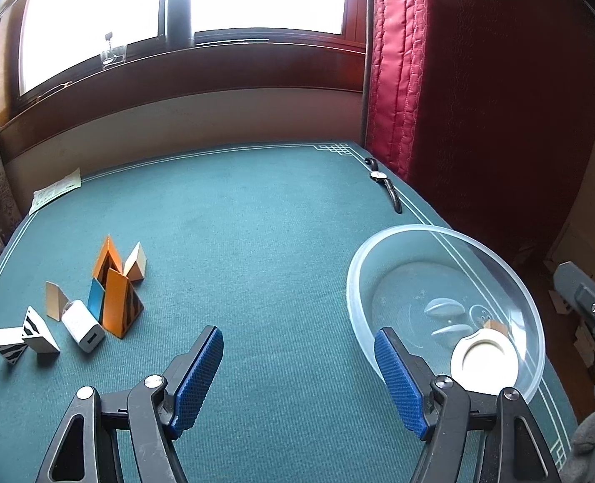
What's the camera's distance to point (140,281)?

22.9cm

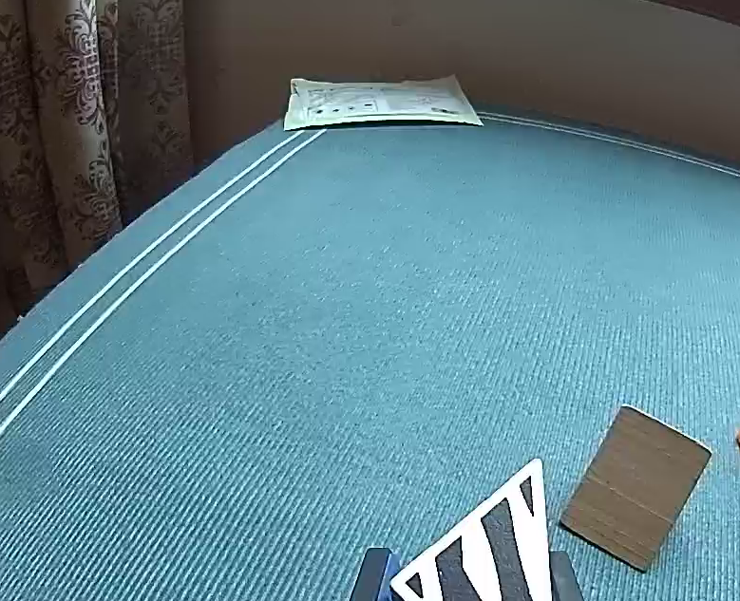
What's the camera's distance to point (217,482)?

16.5cm

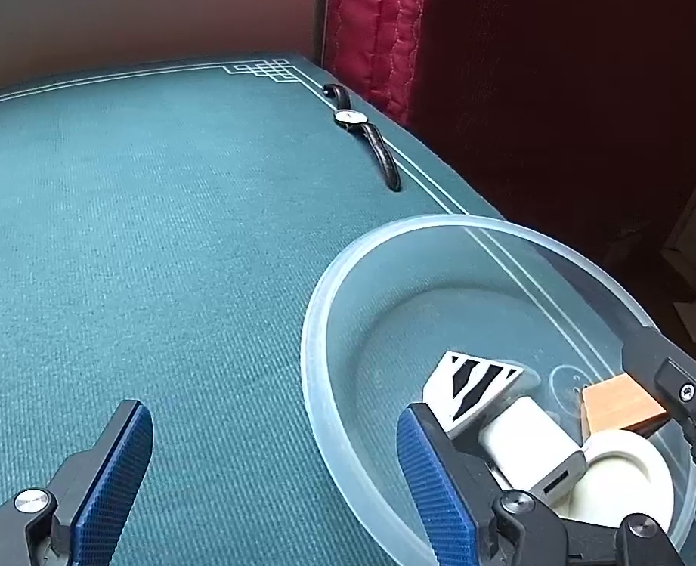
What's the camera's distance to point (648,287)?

154.8cm

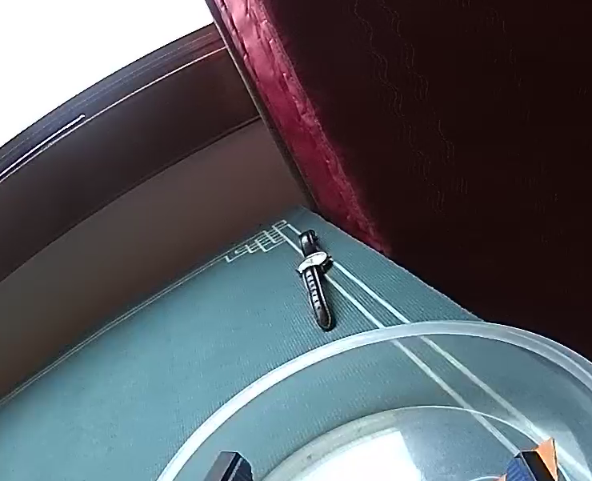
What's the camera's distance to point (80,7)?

69.3cm

